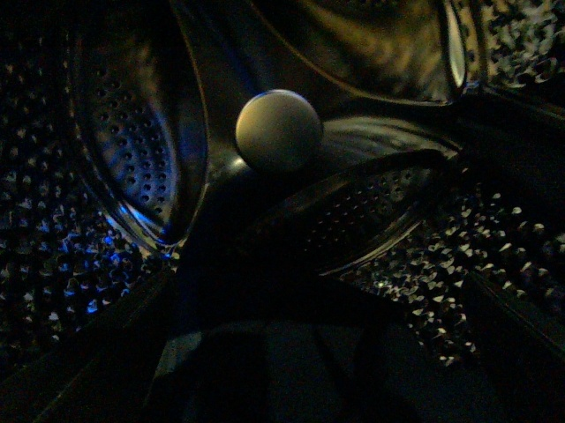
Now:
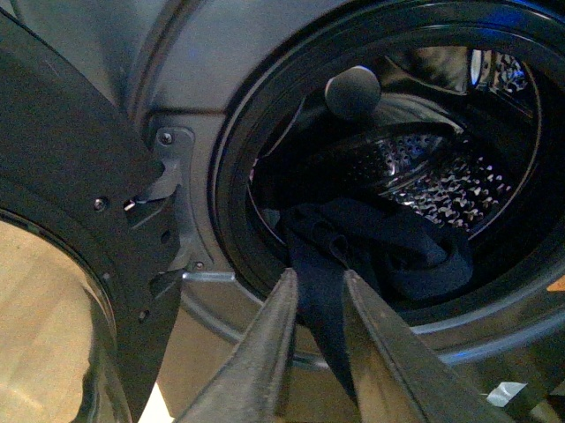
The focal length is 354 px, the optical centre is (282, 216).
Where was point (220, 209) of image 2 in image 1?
out of view
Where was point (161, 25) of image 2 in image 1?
out of view
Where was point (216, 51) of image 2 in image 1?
out of view
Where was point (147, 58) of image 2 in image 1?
out of view
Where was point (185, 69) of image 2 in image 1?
out of view
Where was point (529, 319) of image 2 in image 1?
out of view
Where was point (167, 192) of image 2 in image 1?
out of view
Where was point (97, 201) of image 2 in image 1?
out of view
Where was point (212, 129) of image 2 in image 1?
out of view
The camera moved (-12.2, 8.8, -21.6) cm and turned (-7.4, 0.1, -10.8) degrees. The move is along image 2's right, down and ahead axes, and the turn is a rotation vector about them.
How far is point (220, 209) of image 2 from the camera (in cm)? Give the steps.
Match in image 1: out of view, so can't triangulate
Depth ≈ 34.4 cm
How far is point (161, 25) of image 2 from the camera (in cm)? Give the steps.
Match in image 1: out of view, so can't triangulate
Depth ≈ 24.0 cm
